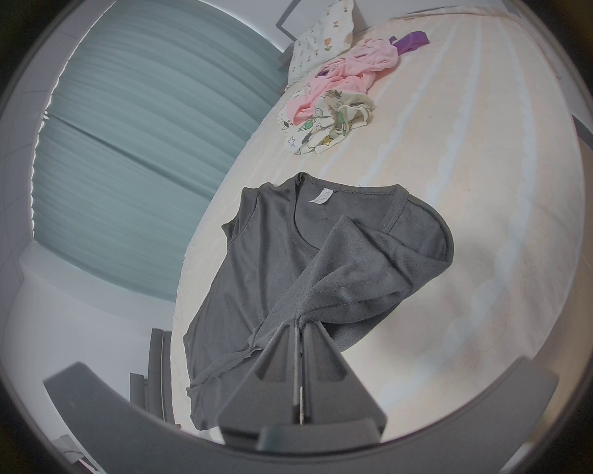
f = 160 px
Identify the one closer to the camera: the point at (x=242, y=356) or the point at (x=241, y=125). the point at (x=242, y=356)
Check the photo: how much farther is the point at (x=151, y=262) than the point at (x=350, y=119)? about 1368 mm
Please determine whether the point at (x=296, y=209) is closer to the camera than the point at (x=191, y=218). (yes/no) yes
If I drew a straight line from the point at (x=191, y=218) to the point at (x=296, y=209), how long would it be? about 1736 mm
